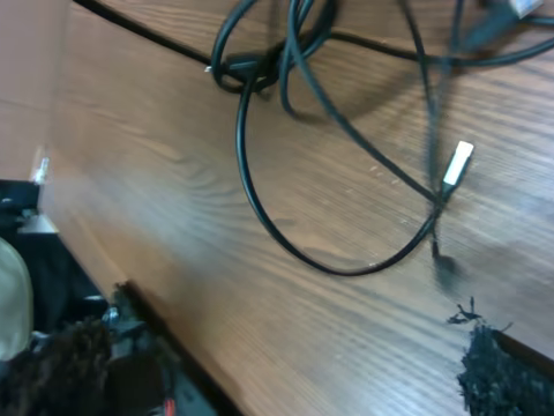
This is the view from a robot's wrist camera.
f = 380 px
Prompt: farther from camera: pixel <274, 328> than pixel <434, 172>? Return a boolean.
Response: true

Prompt: I want to know how far pixel <274, 328> is from pixel <539, 299>.
Response: approximately 9in

Prompt: What depth would a depth sensor at the camera report for pixel <249, 267>?
Response: approximately 15in

